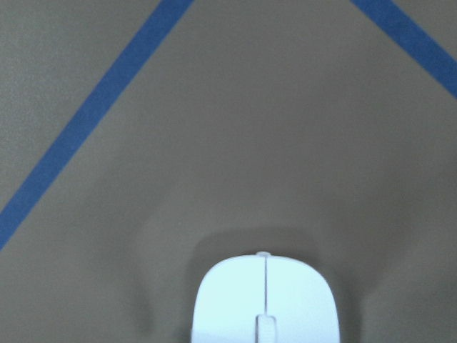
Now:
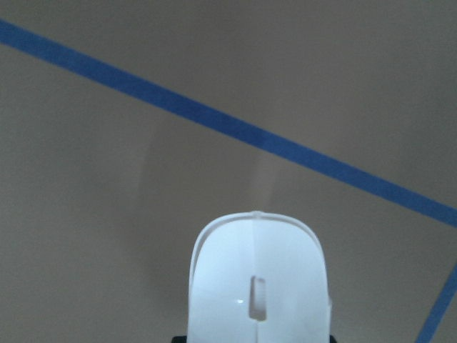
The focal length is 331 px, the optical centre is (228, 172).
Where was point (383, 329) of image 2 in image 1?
out of view
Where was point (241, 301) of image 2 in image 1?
out of view
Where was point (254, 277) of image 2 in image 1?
moved
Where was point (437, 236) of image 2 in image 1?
out of view
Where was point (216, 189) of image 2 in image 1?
out of view
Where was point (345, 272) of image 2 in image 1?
out of view
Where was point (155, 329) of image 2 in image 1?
out of view
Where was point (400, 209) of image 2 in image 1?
out of view
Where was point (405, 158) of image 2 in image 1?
out of view
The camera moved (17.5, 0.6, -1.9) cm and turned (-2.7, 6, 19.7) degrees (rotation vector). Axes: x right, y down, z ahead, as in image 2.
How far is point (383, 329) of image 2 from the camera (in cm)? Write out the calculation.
In image 1: out of view, so can't triangulate
Depth by eye: about 21.8 cm
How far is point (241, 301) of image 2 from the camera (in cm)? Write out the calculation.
In image 1: out of view, so can't triangulate
Depth by eye: about 13.5 cm
